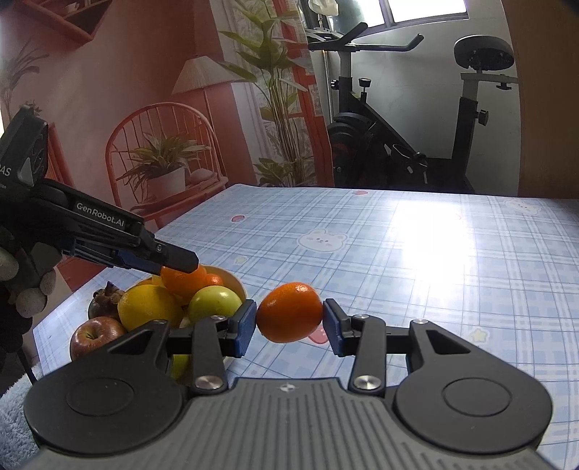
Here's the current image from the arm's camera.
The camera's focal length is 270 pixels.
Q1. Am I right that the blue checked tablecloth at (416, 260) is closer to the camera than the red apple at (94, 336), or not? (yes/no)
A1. No.

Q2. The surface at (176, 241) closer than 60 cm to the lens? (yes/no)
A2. Yes.

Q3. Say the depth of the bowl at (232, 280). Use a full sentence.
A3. Measured from the camera, the bowl at (232, 280) is 26.8 cm away.

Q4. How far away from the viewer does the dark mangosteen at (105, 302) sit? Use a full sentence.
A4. The distance from the camera to the dark mangosteen at (105, 302) is 22.5 cm.

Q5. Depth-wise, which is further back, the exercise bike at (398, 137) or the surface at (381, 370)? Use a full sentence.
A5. Checking the exercise bike at (398, 137) against the surface at (381, 370), the farther from the camera turns out to be the exercise bike at (398, 137).

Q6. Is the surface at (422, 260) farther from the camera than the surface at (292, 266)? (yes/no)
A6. No.

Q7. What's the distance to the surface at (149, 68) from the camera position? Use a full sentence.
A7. The camera sees the surface at (149, 68) at a depth of 70.3 cm.

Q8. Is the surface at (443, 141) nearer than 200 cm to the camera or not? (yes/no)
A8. Yes.

